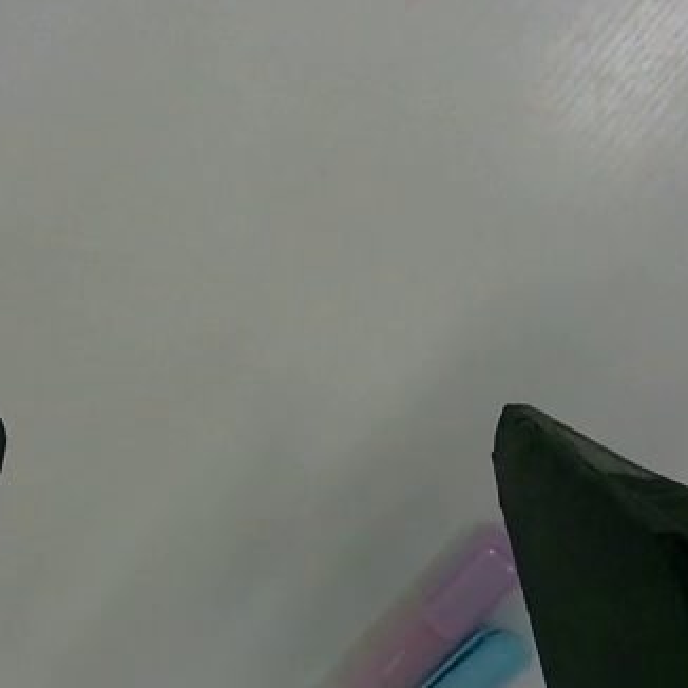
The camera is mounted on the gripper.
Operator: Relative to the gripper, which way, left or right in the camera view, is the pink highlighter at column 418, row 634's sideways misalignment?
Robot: Right
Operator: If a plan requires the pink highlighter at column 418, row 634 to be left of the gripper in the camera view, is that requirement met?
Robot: No
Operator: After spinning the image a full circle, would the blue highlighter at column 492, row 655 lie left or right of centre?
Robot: Right
